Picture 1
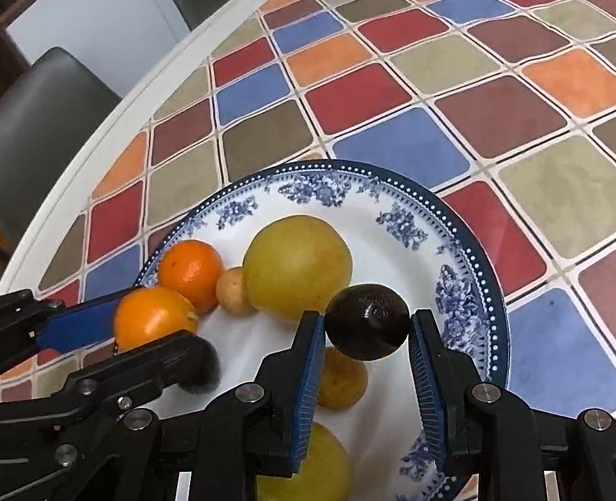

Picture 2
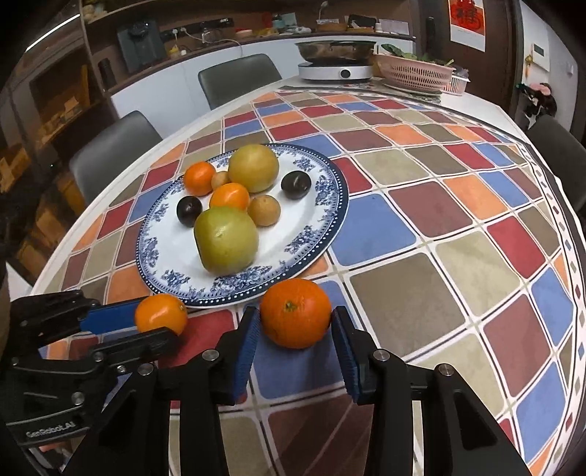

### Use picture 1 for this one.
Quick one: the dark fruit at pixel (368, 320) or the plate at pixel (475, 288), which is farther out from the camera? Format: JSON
{"answer": "plate"}

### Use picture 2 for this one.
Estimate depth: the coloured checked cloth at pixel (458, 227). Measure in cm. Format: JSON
{"answer_cm": 16.6}

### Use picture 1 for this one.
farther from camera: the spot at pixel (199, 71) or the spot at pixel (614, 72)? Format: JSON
{"answer": "spot at pixel (199, 71)"}

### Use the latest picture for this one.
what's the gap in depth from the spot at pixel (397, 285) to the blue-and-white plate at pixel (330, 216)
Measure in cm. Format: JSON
{"answer_cm": 2.8}

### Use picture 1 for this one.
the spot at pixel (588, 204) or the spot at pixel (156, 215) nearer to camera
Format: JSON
{"answer": "spot at pixel (588, 204)"}

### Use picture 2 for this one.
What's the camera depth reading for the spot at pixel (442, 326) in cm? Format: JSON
{"answer_cm": 12.1}

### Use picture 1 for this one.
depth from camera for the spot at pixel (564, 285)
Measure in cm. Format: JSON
{"answer_cm": 14.9}

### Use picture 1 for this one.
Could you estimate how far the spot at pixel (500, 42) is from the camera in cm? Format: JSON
{"answer_cm": 24.6}

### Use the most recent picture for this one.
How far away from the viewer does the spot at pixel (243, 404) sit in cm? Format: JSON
{"answer_cm": 11.0}

